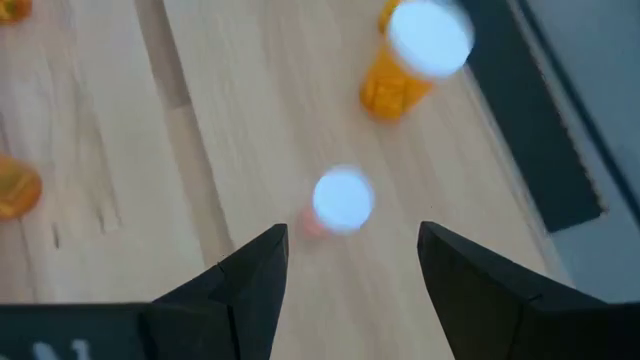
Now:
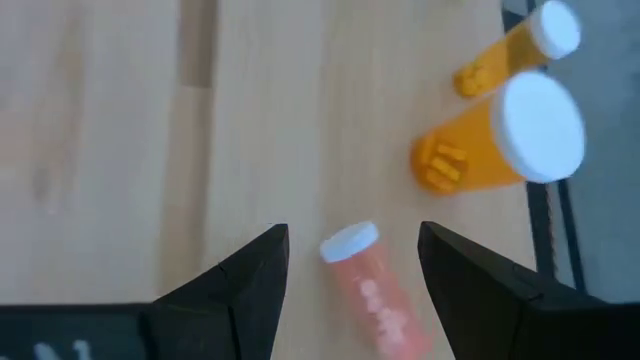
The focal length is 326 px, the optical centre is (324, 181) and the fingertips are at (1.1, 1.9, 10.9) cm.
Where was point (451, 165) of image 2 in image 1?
[393, 90]
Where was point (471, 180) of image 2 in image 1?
[412, 96]
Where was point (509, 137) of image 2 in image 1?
[406, 51]
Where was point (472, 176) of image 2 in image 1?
[411, 93]
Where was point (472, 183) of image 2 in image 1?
[414, 98]
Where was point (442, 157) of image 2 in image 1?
[384, 86]
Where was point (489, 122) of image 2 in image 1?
[392, 46]
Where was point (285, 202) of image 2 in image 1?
[278, 172]
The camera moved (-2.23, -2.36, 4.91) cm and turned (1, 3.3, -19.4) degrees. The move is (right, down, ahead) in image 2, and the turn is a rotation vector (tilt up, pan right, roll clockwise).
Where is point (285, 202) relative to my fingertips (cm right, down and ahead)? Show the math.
In image 1: (278, 172)
Lens distortion: small
Corrected for the turn = (278, 172) rotated by (-1, -3.3, 19.4) degrees = (264, 159)
Disparity in y = 159 − 202 = -43 px
Pixels from centre = 159 − 181 = -22 px
Depth = (focal length × move down − pixels from centre × move ahead) ÷ disparity = (326 × (-2.36) − (-22) × 4.91) ÷ (-43) = (-769.36 − (-108.02)) ÷ (-43) = -661.34 ÷ (-43) = 15.4 cm
Right of the camera = (x − centre x) × depth ÷ focal length = (285 − 324) × 15.4 ÷ 326 = -1.8 cm
Down from the camera = (y − centre y) × depth ÷ focal length = (202 − 181) × 15.4 ÷ 326 = 1.0 cm
From the fingertips = (right, down, depth) − fingertips = (-1.8, 1.0, 15.4) − (1.1, 1.9, 10.9) = (-2.9, -0.9, 4.5) cm
Between the fingers? no
